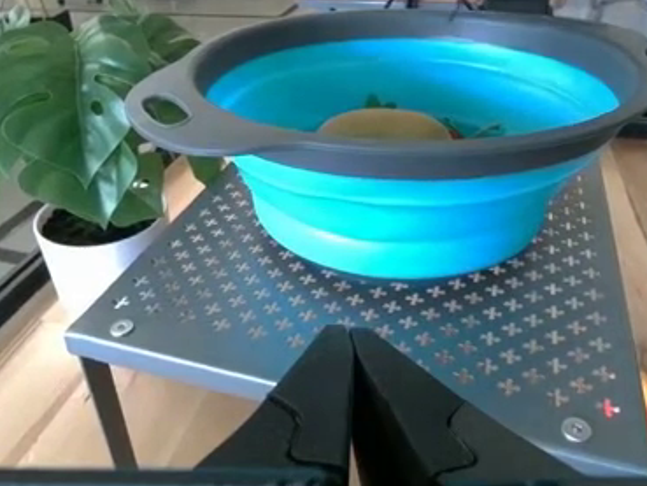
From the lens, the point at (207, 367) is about 20.5 centimetres away.
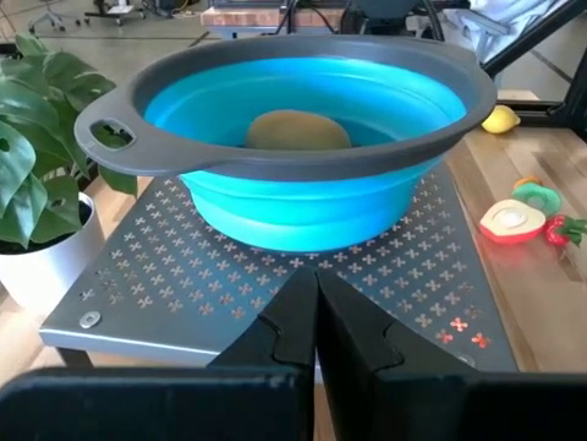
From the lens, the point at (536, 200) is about 46.5 centimetres away.
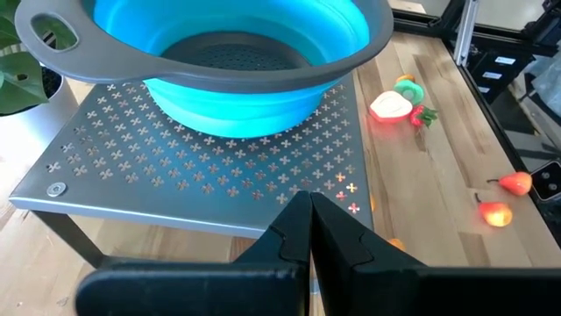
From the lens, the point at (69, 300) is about 26.0 centimetres away.
